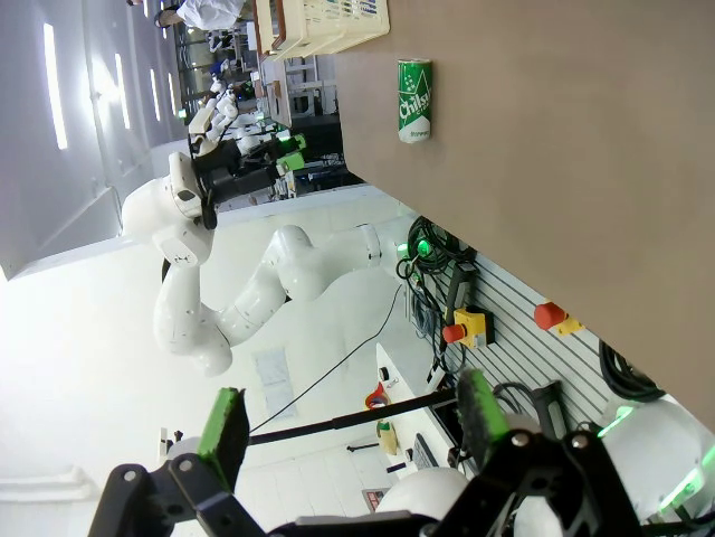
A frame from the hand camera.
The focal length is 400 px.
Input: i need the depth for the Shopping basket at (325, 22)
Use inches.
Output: 23.9 in
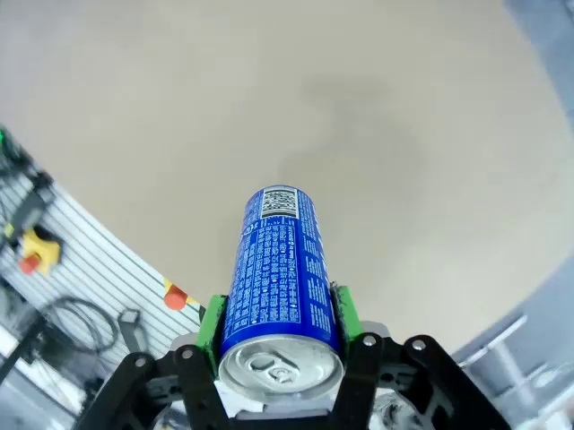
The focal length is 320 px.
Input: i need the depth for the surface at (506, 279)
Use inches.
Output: 17.2 in
